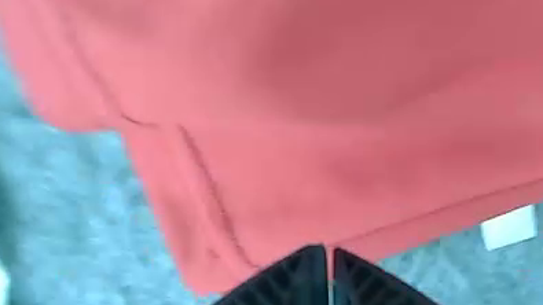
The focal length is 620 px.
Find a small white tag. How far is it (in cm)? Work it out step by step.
Location: (509, 228)
Edges: (483, 237), (536, 219)
Apparent size = sqrt((536 - 483)**2 + (237 - 219)**2) = 56 px
Real size ~ 1.6 cm
Distance = focal length * real size / apparent size = 620 * 1.6 / 56 = 17.7 cm
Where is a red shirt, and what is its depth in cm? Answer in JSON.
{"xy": [377, 36], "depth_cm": 17.1}
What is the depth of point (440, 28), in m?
0.17
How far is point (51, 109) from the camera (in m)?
0.17
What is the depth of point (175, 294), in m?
0.19
